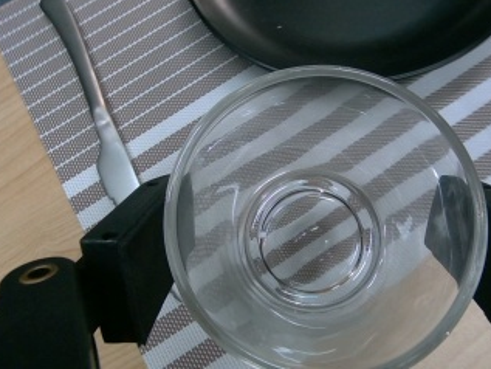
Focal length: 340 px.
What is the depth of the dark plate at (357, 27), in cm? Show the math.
Physical size ≈ 14.0 cm
Edge pixels: (219, 37), (485, 37)
Apparent size = 485 − 219 = 266 px
Depth = focal length × physical size ÷ apparent size = 340 × 14.0 ÷ 266 = 17.9 cm
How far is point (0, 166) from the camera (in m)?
0.213
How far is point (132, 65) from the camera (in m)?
0.218
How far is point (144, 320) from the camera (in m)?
0.072
